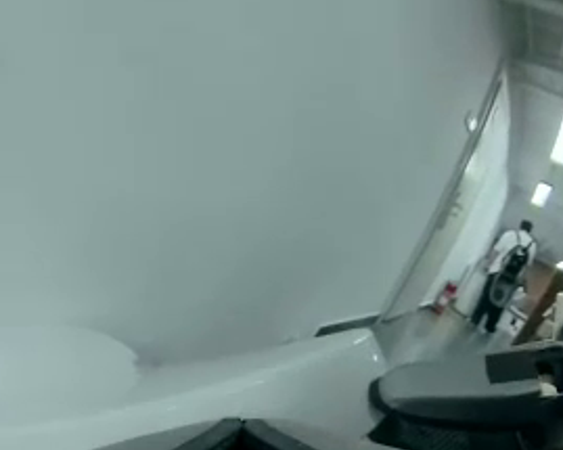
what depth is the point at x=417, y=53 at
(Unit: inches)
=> About 47.0 in
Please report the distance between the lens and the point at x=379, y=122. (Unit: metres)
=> About 1.188 m
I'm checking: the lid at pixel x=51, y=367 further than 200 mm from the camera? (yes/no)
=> Yes
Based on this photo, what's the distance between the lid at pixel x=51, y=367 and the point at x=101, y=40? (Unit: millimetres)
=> About 564 mm
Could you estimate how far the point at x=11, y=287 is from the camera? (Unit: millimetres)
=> About 453 mm
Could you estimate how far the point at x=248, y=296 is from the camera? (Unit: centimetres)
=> About 102.2 cm
